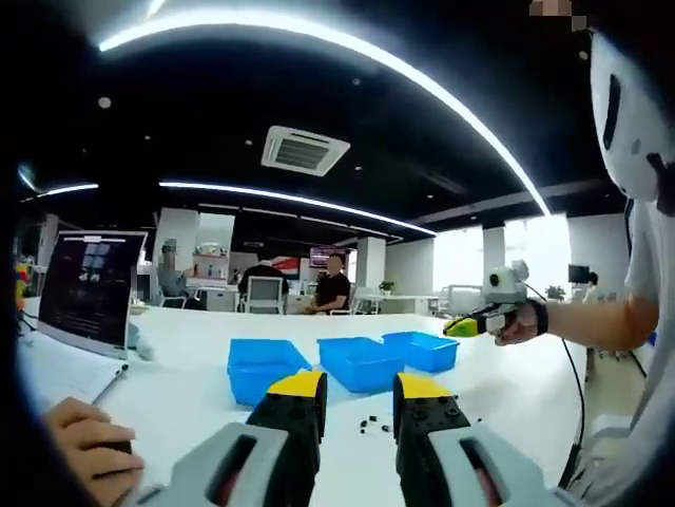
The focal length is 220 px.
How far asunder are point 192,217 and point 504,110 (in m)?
5.202

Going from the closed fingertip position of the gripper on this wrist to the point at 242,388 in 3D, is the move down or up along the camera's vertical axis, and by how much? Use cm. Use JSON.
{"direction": "down", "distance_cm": 10.3}

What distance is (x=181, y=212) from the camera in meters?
3.373

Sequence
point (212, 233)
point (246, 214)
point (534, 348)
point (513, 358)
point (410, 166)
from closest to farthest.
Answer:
1. point (513, 358)
2. point (534, 348)
3. point (410, 166)
4. point (212, 233)
5. point (246, 214)

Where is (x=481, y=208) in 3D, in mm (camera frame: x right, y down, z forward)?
(2460, -1242, 3649)

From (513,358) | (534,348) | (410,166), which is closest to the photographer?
(513,358)

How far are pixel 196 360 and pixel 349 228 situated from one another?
4953 mm

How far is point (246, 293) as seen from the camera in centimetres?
251.0

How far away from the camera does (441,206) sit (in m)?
4.135

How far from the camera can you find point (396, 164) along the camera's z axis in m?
2.842

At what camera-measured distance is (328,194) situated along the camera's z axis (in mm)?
3928

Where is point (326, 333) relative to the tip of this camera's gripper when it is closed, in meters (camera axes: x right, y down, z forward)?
(-0.093, 0.162, 0.643)

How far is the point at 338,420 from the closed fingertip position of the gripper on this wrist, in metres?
0.176

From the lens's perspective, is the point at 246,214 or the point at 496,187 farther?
the point at 246,214

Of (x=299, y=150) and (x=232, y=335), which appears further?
(x=299, y=150)

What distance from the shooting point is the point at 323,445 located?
7.18 inches

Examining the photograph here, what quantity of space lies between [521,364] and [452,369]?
0.188 metres

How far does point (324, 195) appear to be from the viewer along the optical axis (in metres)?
3.970

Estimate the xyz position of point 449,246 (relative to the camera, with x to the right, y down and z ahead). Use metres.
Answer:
(2.199, -0.608, 4.735)

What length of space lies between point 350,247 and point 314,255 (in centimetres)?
172.5

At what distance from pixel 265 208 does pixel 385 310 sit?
133.40 inches

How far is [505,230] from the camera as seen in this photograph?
12.619 feet

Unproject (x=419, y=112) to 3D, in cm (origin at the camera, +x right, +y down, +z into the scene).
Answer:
(68.4, -167.2, 180.0)

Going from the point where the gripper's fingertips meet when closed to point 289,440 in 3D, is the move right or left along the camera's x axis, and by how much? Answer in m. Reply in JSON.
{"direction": "left", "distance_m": 0.018}

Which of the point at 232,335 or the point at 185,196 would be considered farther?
the point at 185,196

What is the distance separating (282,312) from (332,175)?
2.160 m

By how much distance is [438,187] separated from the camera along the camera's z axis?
338.9 centimetres
